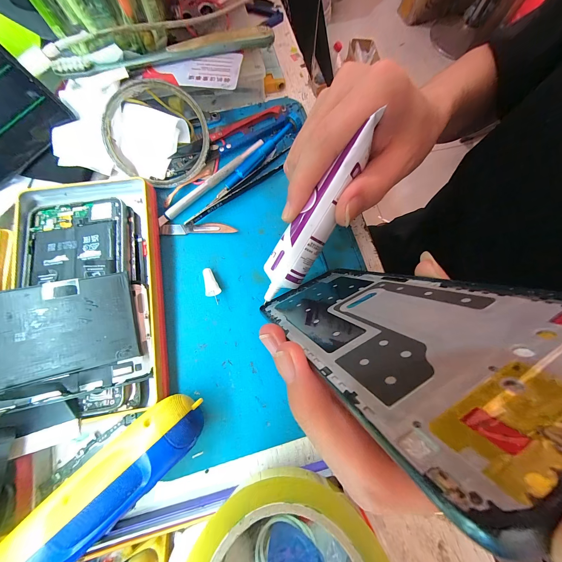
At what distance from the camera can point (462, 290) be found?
0.309 feet

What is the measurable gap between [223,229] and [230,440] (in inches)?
6.30

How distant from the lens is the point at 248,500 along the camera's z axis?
126 mm

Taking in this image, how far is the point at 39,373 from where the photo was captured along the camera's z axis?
144 mm

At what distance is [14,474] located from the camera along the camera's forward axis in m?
0.141

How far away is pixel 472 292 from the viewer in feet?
0.296

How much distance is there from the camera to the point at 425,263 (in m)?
0.116

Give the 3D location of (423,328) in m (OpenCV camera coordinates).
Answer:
(0.049, 0.016, 0.082)

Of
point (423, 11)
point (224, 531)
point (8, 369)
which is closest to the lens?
point (224, 531)

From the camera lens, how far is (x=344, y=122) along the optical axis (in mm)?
127

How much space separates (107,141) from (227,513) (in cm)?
27.5

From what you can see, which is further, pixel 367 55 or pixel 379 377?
pixel 367 55

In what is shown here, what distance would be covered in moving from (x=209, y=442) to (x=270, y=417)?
4.5cm

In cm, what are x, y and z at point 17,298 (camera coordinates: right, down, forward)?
(-16.4, 1.1, 14.8)

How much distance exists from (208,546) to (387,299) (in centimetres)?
14.4

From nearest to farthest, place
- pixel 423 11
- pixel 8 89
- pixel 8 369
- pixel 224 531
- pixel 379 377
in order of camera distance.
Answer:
pixel 379 377
pixel 224 531
pixel 8 369
pixel 8 89
pixel 423 11

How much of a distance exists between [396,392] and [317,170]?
0.399 feet

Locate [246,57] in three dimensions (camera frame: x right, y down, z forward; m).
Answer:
(-0.032, -0.204, 0.217)

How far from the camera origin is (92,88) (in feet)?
0.663

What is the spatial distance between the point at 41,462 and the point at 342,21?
2.390 metres

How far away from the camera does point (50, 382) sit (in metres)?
0.145

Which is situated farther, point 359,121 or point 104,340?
point 104,340

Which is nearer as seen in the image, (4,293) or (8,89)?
(4,293)
